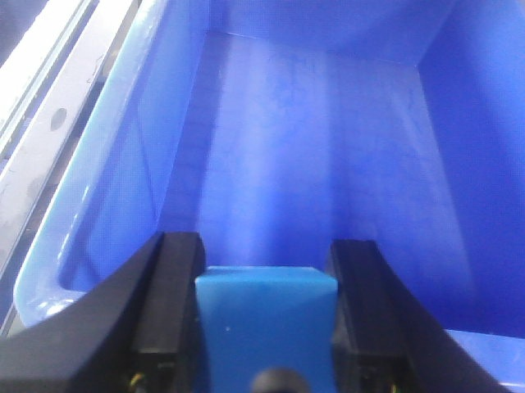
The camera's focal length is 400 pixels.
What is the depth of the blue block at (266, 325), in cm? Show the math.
True size ≈ 2.3 cm
Edges: (266, 267), (266, 368)
Apparent size = 368 - 267 = 101 px
Distance = focal length · true size / apparent size = 400 · 2.3 / 101 = 9.1 cm
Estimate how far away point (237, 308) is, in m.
0.093
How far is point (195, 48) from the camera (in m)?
0.480
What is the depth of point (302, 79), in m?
0.534
